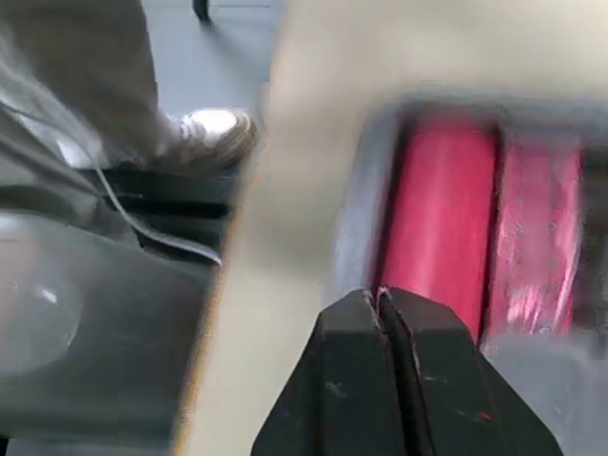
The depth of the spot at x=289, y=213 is 16 centimetres.
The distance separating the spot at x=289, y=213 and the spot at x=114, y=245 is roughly 16 centimetres.
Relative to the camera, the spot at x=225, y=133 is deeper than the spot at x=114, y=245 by 70 centimetres.
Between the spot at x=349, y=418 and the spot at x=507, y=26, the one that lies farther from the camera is the spot at x=507, y=26.
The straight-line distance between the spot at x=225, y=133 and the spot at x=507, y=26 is 83 centimetres.
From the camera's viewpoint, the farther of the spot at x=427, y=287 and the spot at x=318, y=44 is the spot at x=318, y=44.
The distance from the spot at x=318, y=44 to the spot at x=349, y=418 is 15 centimetres.
